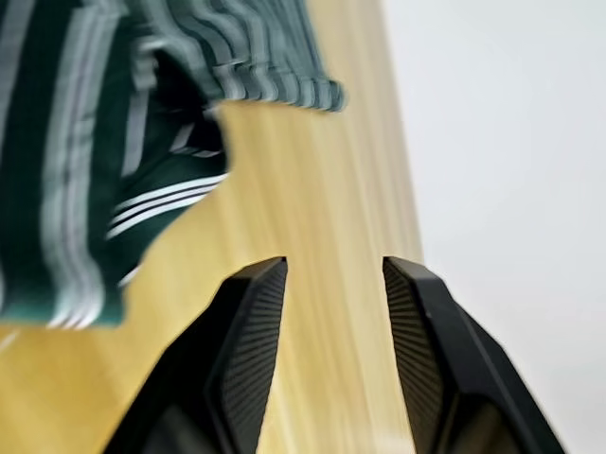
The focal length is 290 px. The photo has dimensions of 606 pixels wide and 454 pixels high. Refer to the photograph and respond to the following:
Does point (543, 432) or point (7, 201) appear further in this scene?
point (7, 201)

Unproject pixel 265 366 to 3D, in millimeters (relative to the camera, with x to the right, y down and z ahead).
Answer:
(-10, 32, 75)

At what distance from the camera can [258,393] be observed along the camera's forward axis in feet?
0.229

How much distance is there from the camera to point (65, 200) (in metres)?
0.120

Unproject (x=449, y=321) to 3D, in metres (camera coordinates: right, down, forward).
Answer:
(0.032, 0.017, 0.065)

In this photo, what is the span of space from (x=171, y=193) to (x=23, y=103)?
0.218ft

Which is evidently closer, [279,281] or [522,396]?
[522,396]

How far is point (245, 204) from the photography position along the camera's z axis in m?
0.223

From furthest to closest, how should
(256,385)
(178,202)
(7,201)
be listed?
(178,202) > (7,201) > (256,385)

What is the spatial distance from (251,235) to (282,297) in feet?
0.465

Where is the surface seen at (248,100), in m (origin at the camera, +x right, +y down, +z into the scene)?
(-0.045, -0.115, 0.231)

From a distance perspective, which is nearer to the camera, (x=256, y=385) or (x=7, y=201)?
(x=256, y=385)

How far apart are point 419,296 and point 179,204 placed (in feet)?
0.458

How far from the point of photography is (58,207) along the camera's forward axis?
4.65 inches

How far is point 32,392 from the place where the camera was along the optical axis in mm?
111

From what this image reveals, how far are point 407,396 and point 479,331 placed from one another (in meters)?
0.026

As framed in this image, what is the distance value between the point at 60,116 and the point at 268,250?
5.97 inches

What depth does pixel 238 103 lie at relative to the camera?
223mm

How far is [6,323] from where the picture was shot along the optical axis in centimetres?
10.4

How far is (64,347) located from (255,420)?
0.331ft

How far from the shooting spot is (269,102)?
0.835 feet

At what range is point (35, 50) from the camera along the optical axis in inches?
4.52

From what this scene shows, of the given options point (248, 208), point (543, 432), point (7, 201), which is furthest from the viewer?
point (248, 208)
